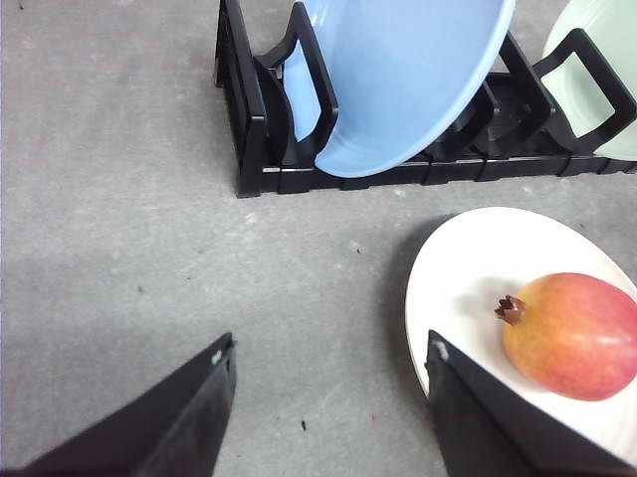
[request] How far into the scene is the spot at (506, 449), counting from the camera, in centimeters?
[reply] 7.6 centimeters.
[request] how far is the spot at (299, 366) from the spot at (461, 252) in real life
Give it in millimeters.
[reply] 149 millimeters.
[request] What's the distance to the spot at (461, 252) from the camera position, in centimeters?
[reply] 34.0 centimeters.
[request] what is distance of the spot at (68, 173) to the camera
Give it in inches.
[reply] 11.7 inches.
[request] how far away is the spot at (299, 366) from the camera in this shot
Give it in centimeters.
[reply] 27.7 centimeters.
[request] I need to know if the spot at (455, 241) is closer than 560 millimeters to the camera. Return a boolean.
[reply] True
